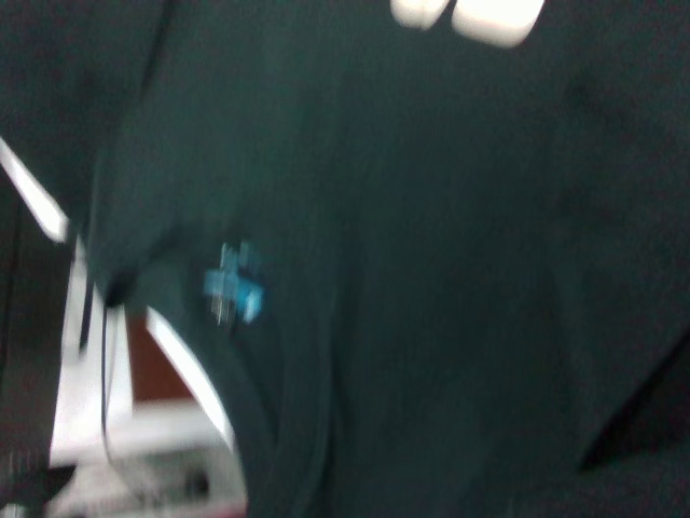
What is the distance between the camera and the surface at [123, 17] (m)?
Somewhere near 0.396 metres.
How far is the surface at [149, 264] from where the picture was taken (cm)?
It's about 35.7 centimetres away.
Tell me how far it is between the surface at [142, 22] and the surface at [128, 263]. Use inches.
5.7 inches
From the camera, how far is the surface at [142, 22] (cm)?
Close to 38.7 centimetres.
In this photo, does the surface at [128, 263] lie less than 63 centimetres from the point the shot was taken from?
yes
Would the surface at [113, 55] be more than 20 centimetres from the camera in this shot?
yes
